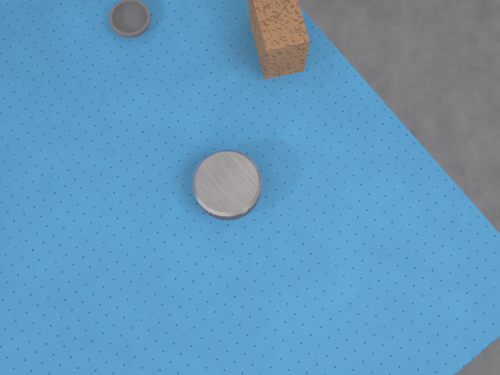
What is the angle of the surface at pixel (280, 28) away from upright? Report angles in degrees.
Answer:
90
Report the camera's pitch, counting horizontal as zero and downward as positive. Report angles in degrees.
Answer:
76
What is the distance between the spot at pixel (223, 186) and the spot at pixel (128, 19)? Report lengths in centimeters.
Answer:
28.4
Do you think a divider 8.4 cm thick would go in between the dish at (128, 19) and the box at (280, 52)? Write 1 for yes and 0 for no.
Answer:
1
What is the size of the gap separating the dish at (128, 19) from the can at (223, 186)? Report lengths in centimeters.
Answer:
20.4
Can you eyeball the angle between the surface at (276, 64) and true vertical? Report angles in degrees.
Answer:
0
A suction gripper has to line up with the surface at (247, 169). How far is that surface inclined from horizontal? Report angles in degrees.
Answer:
0
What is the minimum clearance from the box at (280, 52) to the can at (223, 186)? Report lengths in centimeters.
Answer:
11.6
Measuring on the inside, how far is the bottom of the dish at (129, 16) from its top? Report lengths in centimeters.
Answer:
1.0
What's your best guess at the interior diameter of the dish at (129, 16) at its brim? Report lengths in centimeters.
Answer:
4.8
